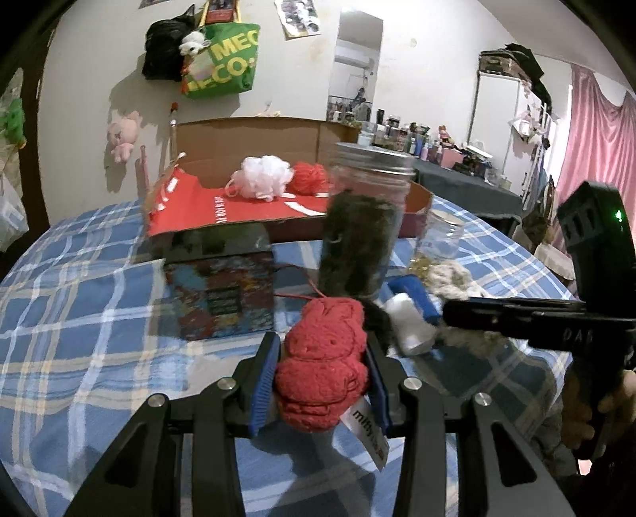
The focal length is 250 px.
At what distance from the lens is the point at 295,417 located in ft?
0.272

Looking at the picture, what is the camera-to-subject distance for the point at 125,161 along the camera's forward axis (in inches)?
31.01

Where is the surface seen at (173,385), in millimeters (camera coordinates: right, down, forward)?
(-90, 67, 120)

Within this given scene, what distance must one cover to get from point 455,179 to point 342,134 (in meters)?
0.695

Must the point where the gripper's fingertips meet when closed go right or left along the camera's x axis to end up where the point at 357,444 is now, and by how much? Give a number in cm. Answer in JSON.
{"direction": "right", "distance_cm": 2.1}

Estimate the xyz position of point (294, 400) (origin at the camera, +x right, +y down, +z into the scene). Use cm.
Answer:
(-0.9, 4.7, 8.4)

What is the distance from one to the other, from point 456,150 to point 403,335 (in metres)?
1.701

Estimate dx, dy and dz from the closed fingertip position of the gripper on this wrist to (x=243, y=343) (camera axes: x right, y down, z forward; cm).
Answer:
(-5.1, 1.1, 2.5)

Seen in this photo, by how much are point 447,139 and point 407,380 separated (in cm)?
185.8

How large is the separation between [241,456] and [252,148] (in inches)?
18.22

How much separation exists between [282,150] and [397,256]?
315mm

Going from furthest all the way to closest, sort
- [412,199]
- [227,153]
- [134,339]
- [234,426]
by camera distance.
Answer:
[227,153], [412,199], [134,339], [234,426]

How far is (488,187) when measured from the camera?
39.90 inches

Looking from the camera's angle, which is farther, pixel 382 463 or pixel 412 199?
pixel 412 199

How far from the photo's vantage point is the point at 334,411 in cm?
8.3

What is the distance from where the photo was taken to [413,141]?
49.44 inches

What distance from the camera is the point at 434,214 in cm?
20.4

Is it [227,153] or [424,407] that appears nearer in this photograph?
[424,407]

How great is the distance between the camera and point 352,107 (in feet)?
3.800

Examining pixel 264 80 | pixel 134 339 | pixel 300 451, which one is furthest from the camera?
pixel 264 80

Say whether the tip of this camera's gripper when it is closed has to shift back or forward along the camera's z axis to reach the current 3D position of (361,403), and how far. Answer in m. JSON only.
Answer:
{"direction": "back", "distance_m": 0.042}

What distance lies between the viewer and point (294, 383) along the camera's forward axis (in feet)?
0.287

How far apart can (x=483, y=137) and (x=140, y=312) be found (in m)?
2.242

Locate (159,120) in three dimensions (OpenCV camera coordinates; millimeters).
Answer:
(-776, -756, 814)

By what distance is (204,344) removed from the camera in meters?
0.149

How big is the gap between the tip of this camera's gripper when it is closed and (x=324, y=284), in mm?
72

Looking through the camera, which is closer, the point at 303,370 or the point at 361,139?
the point at 303,370
